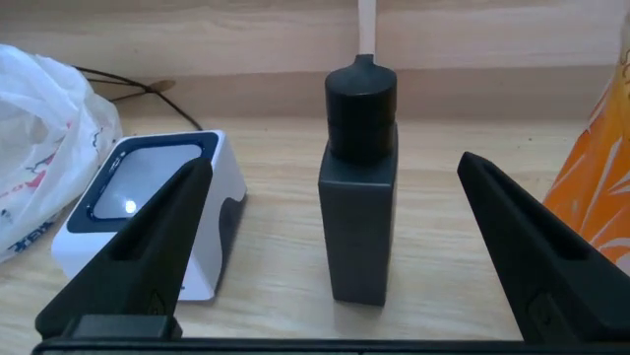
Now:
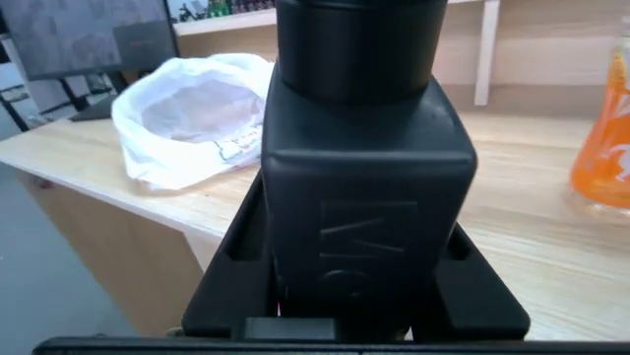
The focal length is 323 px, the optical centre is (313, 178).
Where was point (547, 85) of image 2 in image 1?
[442, 70]
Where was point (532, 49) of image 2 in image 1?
[421, 25]
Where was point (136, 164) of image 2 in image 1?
out of view
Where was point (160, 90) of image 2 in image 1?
out of view
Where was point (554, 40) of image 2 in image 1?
[447, 14]
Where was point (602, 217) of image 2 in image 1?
hidden
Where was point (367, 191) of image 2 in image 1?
on the gripper
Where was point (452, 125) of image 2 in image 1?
on the gripper
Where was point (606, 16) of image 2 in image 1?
out of view
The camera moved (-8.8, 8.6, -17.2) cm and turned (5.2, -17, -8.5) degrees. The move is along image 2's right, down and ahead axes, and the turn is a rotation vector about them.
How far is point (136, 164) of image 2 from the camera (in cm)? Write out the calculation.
Same point in image 1: out of view, so can't triangulate
Depth by eye ~ 49.0 cm
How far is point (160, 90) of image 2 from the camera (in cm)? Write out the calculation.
Same point in image 1: out of view, so can't triangulate
Depth by eye ~ 59.0 cm
